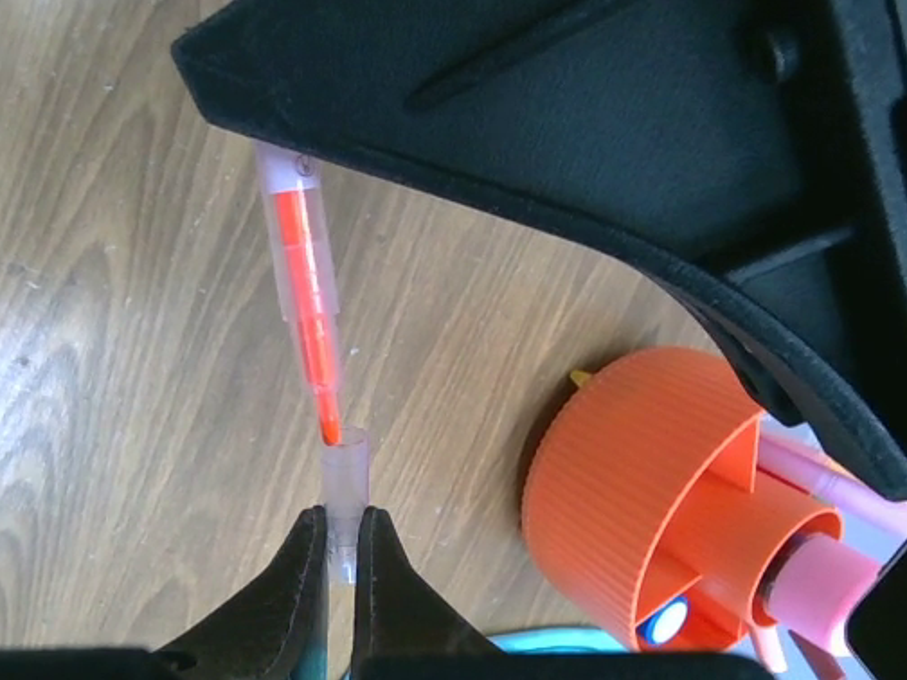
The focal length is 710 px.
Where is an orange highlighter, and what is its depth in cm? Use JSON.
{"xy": [288, 175], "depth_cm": 11.9}
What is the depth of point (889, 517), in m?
0.317
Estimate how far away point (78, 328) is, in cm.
23.4
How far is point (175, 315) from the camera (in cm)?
24.9
